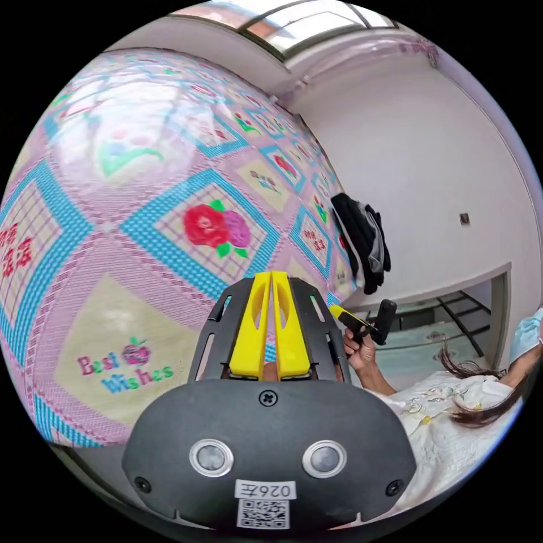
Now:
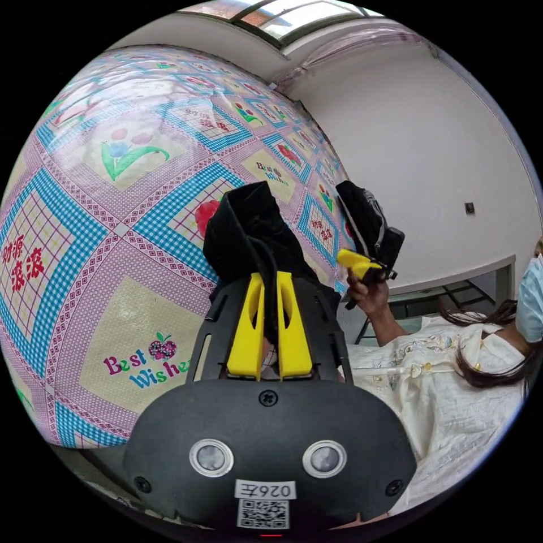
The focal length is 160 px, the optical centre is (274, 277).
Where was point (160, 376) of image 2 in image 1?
[132, 383]
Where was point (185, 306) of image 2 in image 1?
[162, 310]
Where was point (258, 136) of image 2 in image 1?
[255, 146]
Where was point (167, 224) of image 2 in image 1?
[153, 225]
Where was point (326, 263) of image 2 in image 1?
[317, 274]
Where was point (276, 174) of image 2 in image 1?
[270, 183]
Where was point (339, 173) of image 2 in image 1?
[334, 186]
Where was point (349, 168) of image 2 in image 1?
[344, 182]
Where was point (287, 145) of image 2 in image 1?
[283, 156]
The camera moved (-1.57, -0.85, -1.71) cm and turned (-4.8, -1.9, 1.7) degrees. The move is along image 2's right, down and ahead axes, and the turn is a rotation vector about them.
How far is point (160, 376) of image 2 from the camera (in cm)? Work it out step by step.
Match in image 1: (132, 383)
Lens distortion: too large to triangulate
Depth ≈ 17.7 cm
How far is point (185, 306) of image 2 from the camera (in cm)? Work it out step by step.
Match in image 1: (162, 310)
Lens distortion: too large to triangulate
Depth ≈ 23.0 cm
